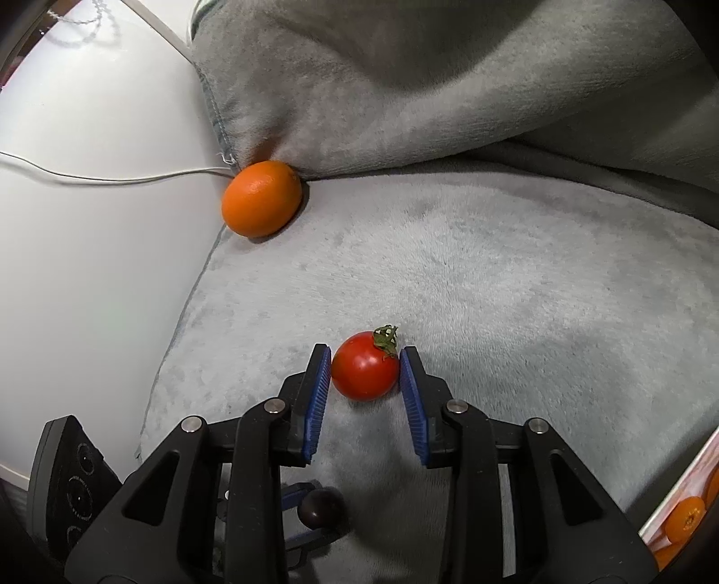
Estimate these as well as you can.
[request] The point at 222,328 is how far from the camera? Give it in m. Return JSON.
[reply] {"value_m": 0.221}
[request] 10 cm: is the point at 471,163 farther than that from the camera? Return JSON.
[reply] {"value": true}
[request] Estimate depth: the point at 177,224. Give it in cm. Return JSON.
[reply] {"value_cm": 25.6}
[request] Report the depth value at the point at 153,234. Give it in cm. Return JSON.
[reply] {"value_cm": 23.5}
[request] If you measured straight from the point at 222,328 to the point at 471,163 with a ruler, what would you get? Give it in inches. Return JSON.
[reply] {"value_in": 9.4}
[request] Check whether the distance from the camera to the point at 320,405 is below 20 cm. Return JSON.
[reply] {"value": true}
